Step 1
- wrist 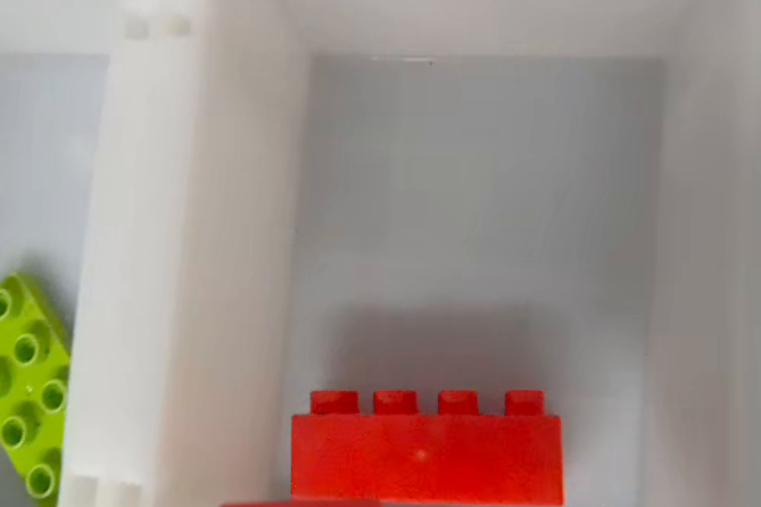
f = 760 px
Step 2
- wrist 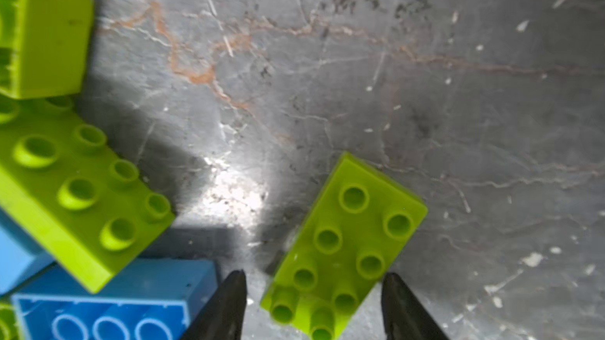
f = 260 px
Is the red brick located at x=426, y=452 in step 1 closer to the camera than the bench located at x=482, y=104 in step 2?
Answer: no
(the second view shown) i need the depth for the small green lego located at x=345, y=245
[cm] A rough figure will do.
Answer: 9 cm
